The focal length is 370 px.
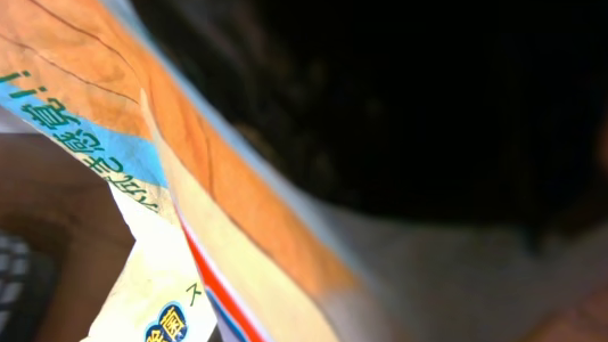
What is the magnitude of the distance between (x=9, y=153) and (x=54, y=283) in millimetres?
355

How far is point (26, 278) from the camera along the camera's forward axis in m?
0.414

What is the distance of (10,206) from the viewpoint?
571mm

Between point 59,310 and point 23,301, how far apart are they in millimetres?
41

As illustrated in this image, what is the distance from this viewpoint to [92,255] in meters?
0.442

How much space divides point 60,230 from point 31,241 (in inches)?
2.56

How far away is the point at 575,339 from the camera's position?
0.793 feet

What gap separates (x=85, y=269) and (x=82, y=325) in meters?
0.067

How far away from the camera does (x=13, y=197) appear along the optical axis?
0.579 metres

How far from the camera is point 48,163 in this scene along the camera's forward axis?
57.5 centimetres

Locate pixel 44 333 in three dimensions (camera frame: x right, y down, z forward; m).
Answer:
(-0.313, 0.196, 0.424)

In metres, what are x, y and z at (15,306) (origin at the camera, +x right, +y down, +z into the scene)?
(-0.334, 0.156, 0.403)

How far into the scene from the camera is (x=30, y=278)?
417 millimetres

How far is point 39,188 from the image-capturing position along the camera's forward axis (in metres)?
0.556

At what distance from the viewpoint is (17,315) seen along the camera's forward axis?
1.329 feet

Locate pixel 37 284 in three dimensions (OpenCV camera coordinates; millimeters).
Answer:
(-323, 137, 423)
